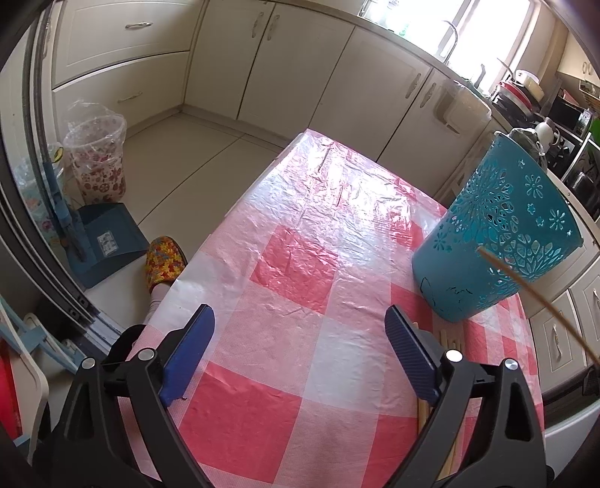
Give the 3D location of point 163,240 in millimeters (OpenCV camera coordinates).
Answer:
(-334, -8, 502)

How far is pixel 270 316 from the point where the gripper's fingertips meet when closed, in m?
0.019

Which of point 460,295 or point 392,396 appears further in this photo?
point 460,295

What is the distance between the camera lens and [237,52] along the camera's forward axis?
2.582 feet

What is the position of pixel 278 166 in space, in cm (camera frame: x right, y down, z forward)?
(-2.0, -7.6, 21.9)

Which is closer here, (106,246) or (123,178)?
(106,246)

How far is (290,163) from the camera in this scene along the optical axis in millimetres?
232

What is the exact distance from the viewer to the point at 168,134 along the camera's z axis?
91.8 centimetres

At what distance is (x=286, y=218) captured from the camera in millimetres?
187

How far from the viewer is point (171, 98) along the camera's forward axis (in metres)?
0.913

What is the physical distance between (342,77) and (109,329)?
47.45 inches

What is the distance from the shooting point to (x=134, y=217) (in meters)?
0.603

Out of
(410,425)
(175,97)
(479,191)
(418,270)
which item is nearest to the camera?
(410,425)

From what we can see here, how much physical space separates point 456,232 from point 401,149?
0.973m

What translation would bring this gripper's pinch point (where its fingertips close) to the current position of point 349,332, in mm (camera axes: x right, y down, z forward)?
(35, 25, 15)

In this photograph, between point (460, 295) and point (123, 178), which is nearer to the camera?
point (460, 295)

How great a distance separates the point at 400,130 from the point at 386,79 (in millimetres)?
251

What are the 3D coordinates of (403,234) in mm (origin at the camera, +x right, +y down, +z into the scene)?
(121, -11, 246)

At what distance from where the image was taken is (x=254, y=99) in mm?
961

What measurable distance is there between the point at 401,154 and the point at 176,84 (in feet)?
3.971

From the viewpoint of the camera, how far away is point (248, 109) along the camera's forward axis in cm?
100.7

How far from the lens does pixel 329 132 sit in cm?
100.4

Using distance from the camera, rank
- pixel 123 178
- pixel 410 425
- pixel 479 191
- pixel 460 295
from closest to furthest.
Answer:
1. pixel 410 425
2. pixel 479 191
3. pixel 460 295
4. pixel 123 178

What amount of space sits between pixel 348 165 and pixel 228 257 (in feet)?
0.704

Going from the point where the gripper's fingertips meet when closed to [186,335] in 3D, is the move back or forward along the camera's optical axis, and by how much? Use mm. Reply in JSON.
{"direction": "back", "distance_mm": 49}

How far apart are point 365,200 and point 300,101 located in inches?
35.90

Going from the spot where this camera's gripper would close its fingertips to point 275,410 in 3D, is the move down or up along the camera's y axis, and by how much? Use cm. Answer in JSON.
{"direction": "down", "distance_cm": 5.3}
